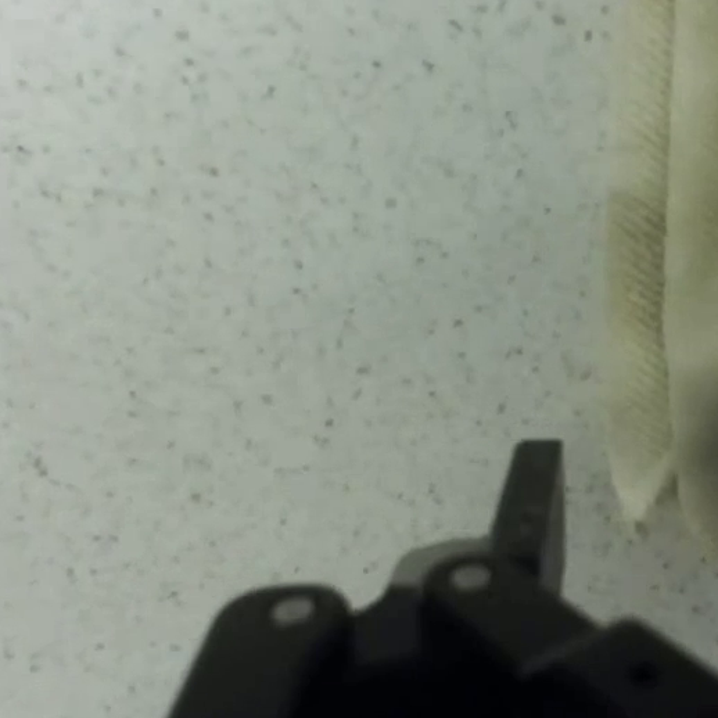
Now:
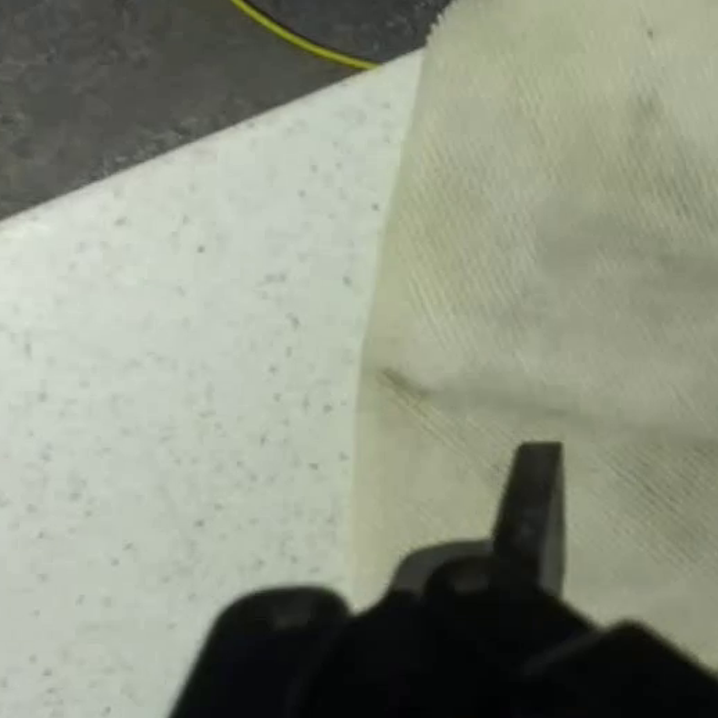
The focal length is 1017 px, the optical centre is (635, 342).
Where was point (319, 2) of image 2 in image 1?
out of view
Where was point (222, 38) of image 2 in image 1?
out of view
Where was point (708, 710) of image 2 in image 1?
on the gripper
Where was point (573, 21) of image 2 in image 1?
out of view
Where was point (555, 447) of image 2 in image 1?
on the gripper
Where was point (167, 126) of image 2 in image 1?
out of view
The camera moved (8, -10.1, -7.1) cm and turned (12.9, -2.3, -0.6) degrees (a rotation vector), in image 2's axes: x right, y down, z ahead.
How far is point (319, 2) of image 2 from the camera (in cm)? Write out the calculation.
Match in image 1: out of view, so can't triangulate
Estimated depth ≈ 116.7 cm
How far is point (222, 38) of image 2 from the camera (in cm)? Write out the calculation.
Match in image 1: out of view, so can't triangulate
Estimated depth ≈ 116.9 cm
